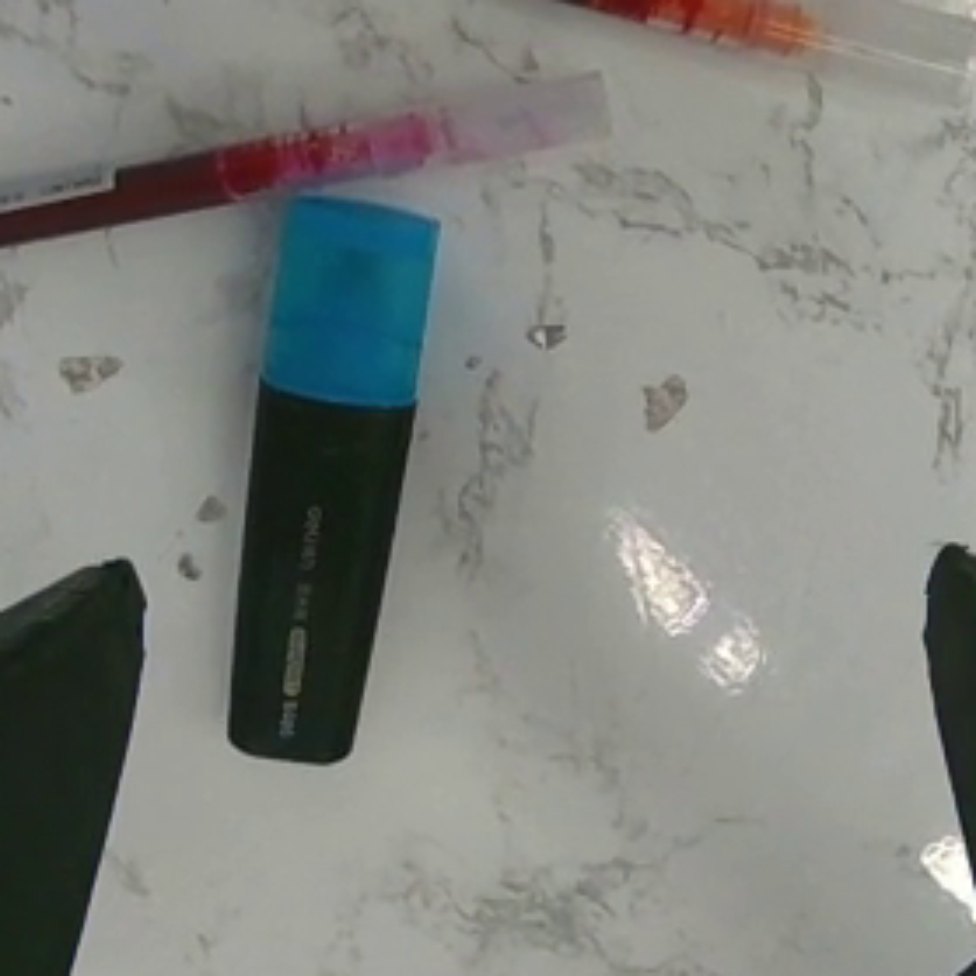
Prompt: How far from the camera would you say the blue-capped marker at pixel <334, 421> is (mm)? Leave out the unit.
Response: 234

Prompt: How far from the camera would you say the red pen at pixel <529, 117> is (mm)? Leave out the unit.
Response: 224

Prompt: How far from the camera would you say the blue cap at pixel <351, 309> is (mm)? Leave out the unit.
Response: 231

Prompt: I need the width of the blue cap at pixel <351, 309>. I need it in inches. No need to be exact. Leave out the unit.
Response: 1

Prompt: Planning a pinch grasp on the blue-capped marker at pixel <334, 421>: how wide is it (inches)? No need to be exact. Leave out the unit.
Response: 1

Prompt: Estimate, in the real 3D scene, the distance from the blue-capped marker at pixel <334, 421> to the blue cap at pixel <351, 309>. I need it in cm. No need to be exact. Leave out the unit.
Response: 2

